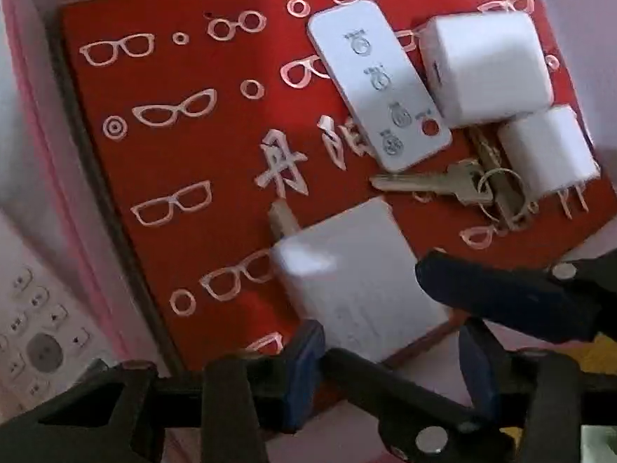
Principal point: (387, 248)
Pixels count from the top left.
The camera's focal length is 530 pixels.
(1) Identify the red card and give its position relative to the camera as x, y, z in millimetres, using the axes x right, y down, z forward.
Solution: -74, -13, 196
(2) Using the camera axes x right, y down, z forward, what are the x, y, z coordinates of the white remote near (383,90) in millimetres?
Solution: -1, -53, 235
